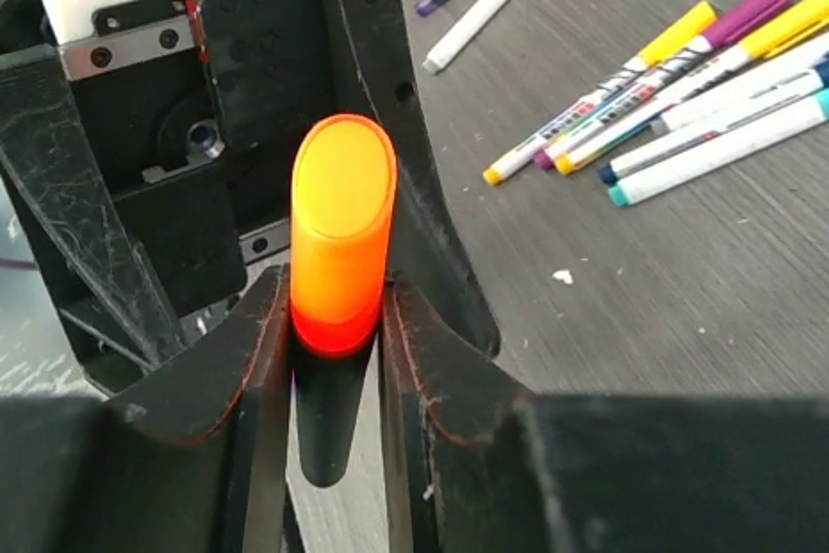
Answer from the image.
camera range to the orange cap:
11 cm.
